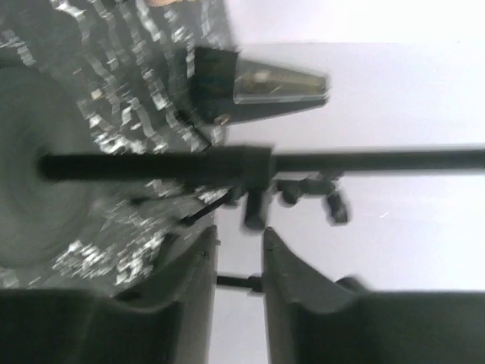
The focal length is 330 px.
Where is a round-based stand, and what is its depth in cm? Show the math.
Position in the image: (26, 215)
Endpoints: (31, 69), (31, 263)
Apparent size = 263 - 69 = 194 px
Real size ≈ 11.6 cm
Distance = focal length · real size / apparent size = 330 · 11.6 / 194 = 19.7 cm
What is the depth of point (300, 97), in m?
0.486
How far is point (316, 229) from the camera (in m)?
0.657
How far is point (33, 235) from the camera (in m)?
0.196
